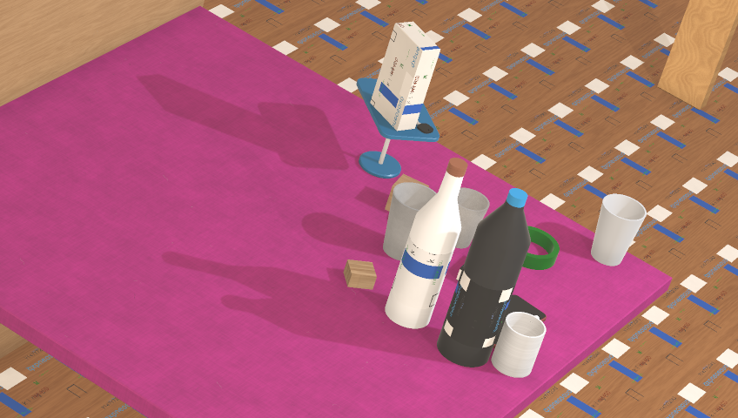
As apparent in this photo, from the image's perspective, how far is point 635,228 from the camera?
488.7cm

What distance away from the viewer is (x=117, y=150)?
4819mm

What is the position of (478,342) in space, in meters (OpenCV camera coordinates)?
(0.174, 0.212, 4.543)

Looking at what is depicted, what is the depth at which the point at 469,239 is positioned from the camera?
484.3cm

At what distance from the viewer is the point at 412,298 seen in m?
4.584

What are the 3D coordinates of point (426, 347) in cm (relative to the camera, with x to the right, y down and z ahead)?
(9.1, 22.3, 458.2)

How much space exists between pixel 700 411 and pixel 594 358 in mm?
241

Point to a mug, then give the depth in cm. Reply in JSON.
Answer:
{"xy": [519, 344], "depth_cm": 454.5}

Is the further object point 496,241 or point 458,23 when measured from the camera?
point 458,23

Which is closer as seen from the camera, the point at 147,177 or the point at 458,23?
the point at 147,177

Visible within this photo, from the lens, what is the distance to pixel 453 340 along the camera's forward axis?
4551mm

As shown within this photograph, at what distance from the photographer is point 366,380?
446.5 centimetres

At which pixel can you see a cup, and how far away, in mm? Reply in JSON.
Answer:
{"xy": [404, 215], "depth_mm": 4714}

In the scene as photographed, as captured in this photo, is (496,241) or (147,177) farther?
(147,177)

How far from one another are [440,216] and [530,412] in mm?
1210

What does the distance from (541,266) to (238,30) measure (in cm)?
79.4

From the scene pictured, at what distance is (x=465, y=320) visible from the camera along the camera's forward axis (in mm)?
4525

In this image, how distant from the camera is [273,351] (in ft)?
14.646

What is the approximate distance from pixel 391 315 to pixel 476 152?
5.981 ft
